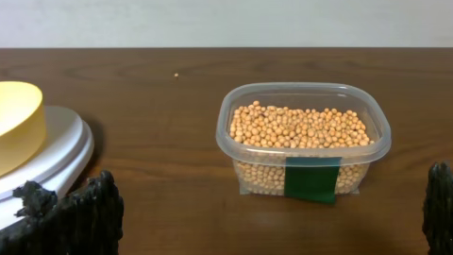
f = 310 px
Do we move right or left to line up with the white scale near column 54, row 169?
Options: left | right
left

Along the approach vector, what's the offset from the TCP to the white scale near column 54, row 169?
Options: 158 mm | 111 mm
158 mm

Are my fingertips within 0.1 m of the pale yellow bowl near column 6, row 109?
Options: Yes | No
No

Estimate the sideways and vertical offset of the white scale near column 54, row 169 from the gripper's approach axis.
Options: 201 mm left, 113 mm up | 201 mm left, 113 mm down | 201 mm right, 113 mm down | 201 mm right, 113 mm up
201 mm left, 113 mm down

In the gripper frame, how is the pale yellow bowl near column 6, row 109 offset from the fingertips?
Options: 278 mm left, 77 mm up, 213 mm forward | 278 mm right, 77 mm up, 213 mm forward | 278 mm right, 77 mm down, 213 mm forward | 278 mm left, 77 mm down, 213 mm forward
278 mm left, 77 mm down, 213 mm forward

